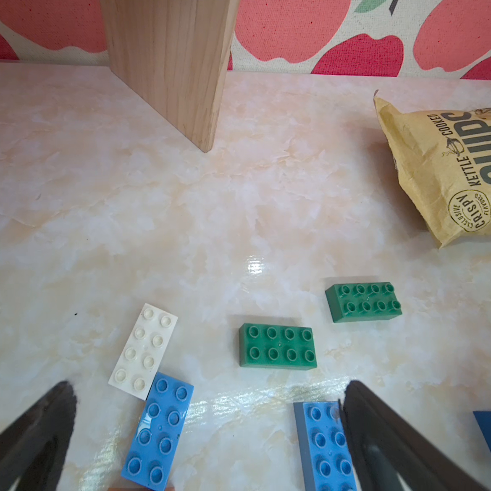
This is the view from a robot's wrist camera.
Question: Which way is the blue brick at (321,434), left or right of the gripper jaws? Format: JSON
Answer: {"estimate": "right"}

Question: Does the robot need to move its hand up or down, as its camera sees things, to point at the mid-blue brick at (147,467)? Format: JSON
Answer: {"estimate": "down"}

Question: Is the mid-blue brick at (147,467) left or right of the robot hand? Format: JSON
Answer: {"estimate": "left"}

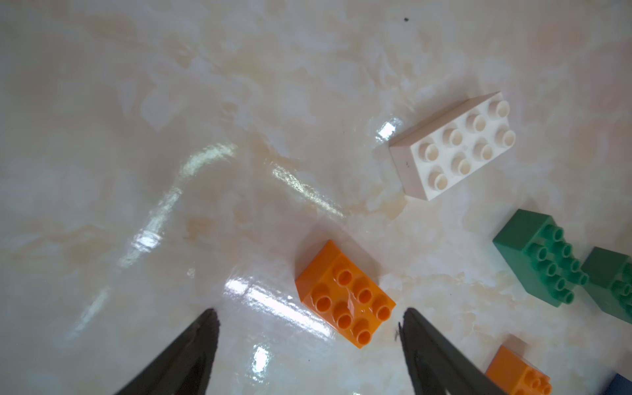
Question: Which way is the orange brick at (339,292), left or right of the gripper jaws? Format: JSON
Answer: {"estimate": "right"}

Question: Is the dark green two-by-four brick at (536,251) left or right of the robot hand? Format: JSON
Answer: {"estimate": "right"}

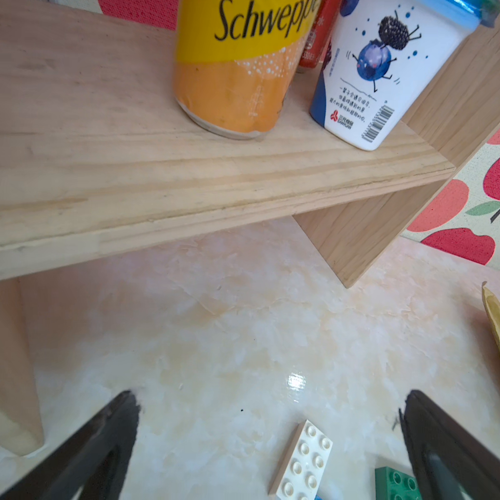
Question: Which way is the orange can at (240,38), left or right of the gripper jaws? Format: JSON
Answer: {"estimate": "left"}

